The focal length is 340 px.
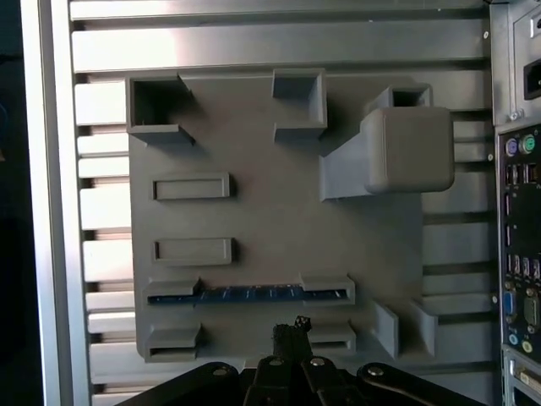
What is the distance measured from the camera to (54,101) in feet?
0.819

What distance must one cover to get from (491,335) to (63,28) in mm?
404

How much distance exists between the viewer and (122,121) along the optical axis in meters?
0.250

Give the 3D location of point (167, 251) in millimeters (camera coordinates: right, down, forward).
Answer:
(-73, 31, 239)

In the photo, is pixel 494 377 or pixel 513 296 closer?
pixel 513 296

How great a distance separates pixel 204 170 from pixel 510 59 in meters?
0.238

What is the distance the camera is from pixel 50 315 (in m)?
0.251

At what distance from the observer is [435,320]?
21.4 cm

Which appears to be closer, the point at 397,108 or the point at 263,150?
the point at 397,108

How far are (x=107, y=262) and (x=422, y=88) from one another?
0.252m

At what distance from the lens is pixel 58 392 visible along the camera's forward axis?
25.2 centimetres

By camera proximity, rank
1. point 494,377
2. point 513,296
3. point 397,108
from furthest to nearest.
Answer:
point 494,377 → point 513,296 → point 397,108

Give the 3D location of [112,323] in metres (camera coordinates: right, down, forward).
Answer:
(-0.120, 0.088, 0.253)

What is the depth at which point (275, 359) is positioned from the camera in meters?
0.115

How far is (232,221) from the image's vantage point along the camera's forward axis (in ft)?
0.809

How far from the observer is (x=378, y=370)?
10.9 centimetres

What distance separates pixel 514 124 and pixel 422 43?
9.0 cm

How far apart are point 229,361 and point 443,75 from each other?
272mm

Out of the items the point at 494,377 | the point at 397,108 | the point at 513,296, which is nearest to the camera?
the point at 397,108

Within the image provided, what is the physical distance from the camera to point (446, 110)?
11.1 cm

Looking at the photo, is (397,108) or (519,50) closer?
(397,108)

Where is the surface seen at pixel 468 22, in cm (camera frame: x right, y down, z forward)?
(15.3, -14.2, 25.4)

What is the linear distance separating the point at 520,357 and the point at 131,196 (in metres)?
0.298
